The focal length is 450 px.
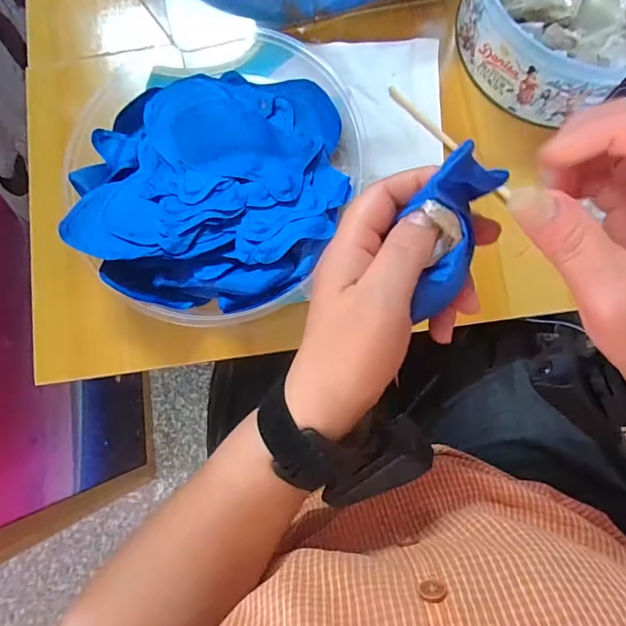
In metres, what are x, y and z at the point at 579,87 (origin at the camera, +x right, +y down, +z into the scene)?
(0.195, -0.165, 0.331)

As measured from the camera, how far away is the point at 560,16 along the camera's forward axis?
371mm

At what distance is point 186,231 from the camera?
0.34 m

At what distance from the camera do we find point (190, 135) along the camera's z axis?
0.36 meters

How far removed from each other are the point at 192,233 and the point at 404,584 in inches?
10.38

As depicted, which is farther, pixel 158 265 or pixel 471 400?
pixel 471 400

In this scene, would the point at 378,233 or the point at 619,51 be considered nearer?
the point at 378,233

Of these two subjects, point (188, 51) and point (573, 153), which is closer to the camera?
point (573, 153)

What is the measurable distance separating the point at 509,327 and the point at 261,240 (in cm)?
22.4

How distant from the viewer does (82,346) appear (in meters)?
0.37

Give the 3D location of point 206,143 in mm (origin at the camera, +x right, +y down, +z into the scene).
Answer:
(-85, -135, 361)

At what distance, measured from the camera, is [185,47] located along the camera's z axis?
437 mm

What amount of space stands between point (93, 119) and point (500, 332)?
15.25 inches

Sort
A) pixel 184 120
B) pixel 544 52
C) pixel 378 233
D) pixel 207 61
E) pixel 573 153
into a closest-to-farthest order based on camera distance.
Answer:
pixel 573 153
pixel 378 233
pixel 544 52
pixel 184 120
pixel 207 61

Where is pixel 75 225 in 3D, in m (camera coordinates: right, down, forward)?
(-0.174, -0.064, 0.333)

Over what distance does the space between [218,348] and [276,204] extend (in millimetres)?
129

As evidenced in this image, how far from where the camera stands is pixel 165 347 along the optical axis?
37.9 cm

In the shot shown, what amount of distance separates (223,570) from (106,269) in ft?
0.73

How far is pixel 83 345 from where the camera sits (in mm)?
374

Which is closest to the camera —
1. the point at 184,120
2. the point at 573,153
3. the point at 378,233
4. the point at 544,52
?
the point at 573,153

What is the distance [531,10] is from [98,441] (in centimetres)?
71.6

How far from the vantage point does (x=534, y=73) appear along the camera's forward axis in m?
0.34

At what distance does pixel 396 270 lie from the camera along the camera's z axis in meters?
0.21
